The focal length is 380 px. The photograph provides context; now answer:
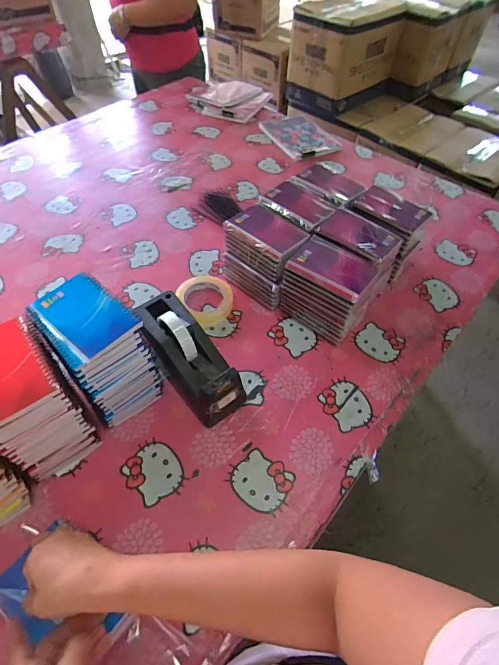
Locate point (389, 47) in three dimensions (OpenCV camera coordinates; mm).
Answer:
(681, -1382, 1835)

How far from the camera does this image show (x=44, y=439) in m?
0.47

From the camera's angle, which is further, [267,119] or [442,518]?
[442,518]

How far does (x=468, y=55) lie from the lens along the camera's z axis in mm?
2095

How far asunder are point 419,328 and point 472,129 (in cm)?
167.7

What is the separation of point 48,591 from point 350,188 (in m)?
0.78

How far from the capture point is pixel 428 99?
6.723 ft

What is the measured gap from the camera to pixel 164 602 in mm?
314

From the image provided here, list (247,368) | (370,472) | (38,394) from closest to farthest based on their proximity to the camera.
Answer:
(38,394)
(370,472)
(247,368)

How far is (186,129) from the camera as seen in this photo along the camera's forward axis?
1.11 metres

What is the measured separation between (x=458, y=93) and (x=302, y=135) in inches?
61.20

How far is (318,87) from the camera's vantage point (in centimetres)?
184.8

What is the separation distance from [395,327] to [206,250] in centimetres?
41.3

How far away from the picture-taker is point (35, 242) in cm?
81.3

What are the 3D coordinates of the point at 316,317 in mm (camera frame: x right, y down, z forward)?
(116, -26, 654)

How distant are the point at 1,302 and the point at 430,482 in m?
1.45

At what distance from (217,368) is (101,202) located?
589mm

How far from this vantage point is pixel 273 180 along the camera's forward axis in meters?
0.97

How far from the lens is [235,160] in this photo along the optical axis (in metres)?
1.03

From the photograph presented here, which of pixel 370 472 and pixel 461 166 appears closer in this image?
pixel 370 472

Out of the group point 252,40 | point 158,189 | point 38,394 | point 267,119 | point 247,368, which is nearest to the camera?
point 38,394

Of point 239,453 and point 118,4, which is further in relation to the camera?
point 118,4

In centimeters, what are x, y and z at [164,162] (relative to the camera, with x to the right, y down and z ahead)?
(-22.5, -45.3, 100.7)
